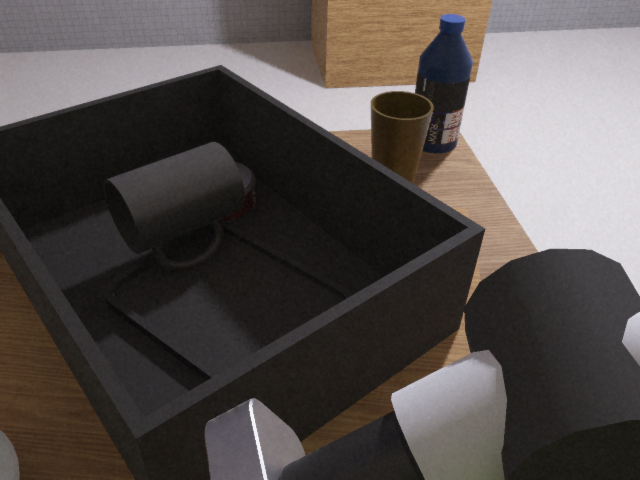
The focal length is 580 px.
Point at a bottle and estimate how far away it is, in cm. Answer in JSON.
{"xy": [445, 83], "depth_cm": 71.7}
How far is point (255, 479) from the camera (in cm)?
23.9
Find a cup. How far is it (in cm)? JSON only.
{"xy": [399, 134], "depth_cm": 63.6}
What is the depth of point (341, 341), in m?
0.406
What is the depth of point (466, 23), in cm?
246.7
